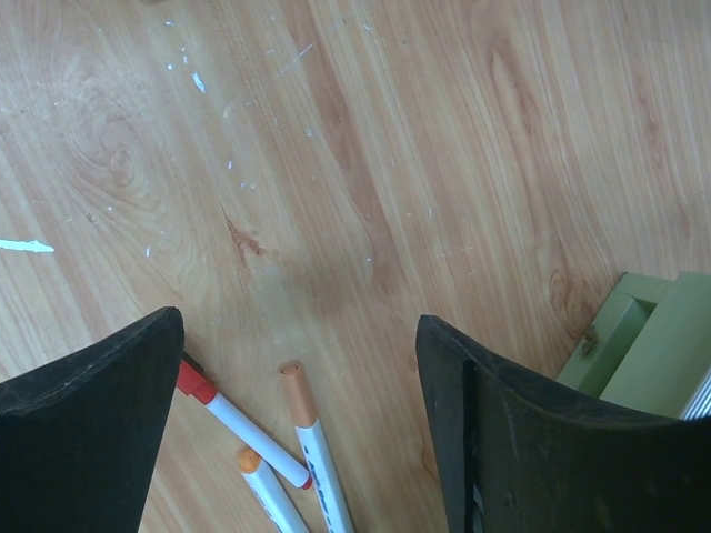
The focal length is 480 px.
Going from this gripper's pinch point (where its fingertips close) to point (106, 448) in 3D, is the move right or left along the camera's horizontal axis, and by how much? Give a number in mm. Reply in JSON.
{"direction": "left", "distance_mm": 33}

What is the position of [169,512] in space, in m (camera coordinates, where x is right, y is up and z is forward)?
(-0.094, -0.124, 0.232)

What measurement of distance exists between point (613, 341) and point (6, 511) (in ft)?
0.95

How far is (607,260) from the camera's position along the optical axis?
29.2cm

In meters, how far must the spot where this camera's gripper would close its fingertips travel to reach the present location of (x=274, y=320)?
0.09

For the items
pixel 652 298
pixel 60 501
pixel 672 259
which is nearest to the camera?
pixel 60 501

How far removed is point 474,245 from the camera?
0.861 ft

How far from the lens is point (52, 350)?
0.20m

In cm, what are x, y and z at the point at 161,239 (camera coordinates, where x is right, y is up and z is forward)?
(-8.9, 1.2, 21.1)

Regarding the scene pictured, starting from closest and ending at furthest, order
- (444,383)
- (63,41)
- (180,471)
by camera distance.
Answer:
(444,383), (63,41), (180,471)

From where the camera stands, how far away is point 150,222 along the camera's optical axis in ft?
0.68

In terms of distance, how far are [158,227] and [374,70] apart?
126 millimetres

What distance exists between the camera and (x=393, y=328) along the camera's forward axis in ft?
0.84

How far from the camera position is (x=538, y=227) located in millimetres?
273

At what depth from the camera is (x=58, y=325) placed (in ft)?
0.66

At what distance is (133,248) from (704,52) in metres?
0.33

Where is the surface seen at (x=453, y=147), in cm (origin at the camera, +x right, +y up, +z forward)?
(5.0, 6.1, 24.9)

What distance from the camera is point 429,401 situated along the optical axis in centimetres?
13.1

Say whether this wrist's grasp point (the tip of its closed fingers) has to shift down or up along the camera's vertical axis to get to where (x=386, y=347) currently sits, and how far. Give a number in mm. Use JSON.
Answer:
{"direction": "down", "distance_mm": 26}

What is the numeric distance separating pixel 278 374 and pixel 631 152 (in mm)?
235

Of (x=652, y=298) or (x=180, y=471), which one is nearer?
(x=180, y=471)

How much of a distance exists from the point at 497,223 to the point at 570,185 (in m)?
0.05

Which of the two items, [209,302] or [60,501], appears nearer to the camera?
[60,501]

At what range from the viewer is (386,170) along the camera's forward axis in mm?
240

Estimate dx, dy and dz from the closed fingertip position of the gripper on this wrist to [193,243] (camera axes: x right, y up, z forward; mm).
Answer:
(-57, 28, 67)

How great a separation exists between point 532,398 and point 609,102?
0.25 meters
